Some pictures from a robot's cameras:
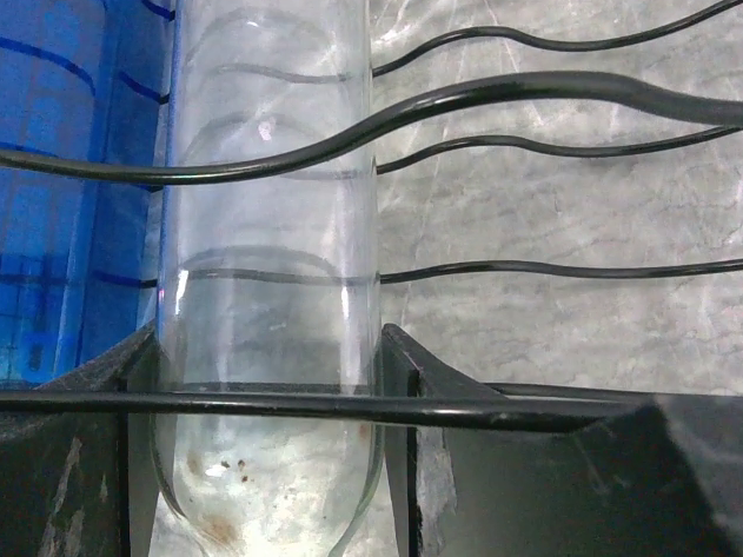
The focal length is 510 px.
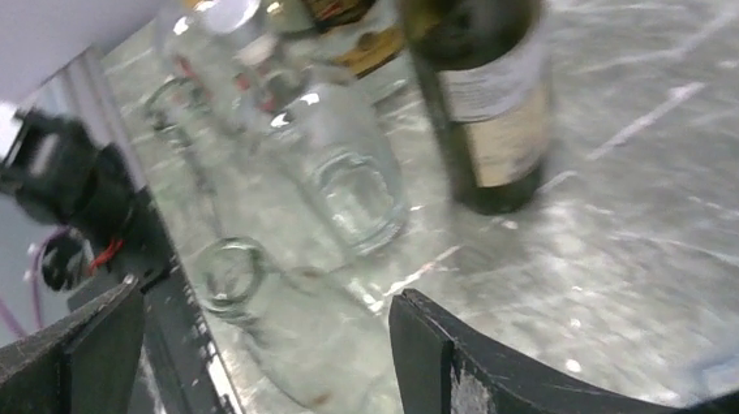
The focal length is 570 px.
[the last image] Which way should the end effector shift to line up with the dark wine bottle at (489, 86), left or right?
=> right
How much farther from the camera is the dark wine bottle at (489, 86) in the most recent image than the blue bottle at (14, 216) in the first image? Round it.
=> 15 centimeters
